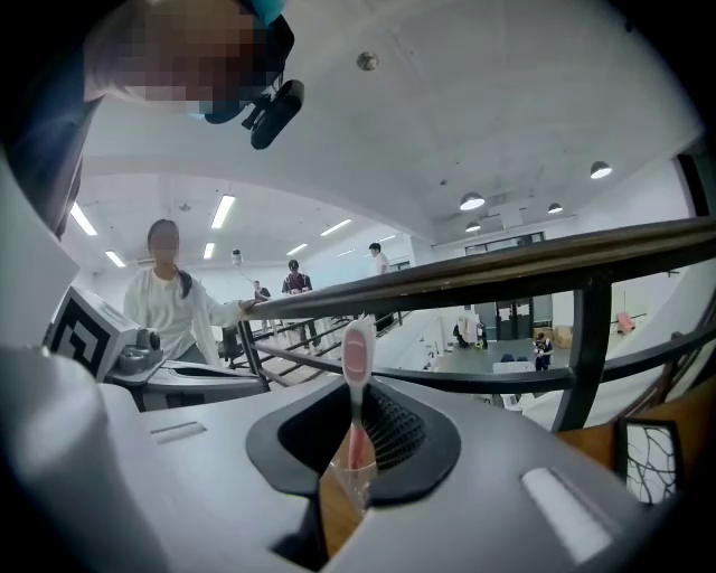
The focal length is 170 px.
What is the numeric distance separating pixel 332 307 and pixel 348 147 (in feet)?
9.097

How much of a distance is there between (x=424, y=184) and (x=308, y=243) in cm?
436.5

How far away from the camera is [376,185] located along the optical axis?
2688 millimetres

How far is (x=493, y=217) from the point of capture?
4.549m

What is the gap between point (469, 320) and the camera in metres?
5.613

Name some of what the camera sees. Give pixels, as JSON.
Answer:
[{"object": "toothbrush", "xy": [356, 351]}, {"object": "cup", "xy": [349, 484]}]

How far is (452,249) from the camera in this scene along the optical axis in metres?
5.871

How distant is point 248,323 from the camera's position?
99.4cm

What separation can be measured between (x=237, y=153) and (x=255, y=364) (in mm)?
1675

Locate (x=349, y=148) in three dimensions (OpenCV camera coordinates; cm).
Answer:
(-13.6, -213.4, 213.8)

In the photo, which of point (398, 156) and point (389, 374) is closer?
point (389, 374)

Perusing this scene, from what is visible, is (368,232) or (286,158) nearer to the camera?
(286,158)

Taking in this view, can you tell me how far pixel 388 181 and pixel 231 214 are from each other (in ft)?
12.748

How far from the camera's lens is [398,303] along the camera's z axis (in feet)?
1.016

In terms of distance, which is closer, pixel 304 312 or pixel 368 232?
pixel 304 312

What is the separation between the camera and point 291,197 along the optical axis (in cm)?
366.1

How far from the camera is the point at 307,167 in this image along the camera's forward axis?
1.569 meters

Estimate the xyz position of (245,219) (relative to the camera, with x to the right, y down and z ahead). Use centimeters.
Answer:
(-308.8, -188.1, 394.2)
